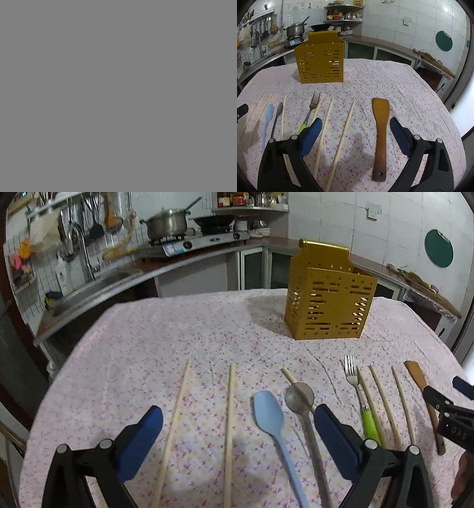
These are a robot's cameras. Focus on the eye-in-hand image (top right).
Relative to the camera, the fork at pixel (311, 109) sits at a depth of 0.206 meters.
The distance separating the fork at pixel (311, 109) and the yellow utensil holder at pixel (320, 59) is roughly 0.144 meters.
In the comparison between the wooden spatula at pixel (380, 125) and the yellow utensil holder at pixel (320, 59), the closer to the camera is the wooden spatula.
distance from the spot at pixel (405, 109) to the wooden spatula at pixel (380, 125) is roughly 0.101 meters
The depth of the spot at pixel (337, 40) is 0.274 meters.
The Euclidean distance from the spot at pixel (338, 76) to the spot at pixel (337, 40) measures 0.127 meters.
